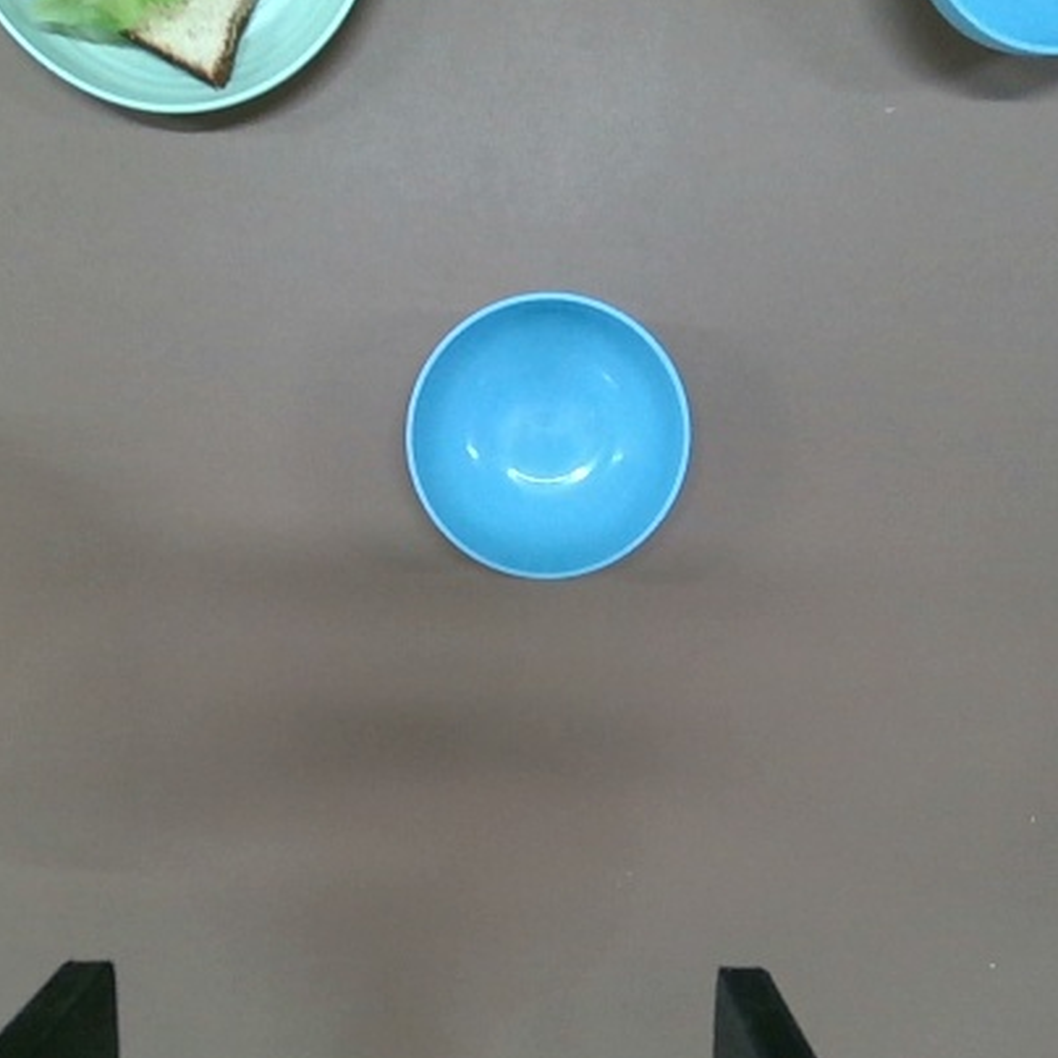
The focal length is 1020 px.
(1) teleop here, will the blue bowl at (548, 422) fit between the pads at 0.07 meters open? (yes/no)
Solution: no
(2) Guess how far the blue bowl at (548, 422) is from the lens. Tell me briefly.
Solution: The distance from the camera to the blue bowl at (548, 422) is 0.522 meters.
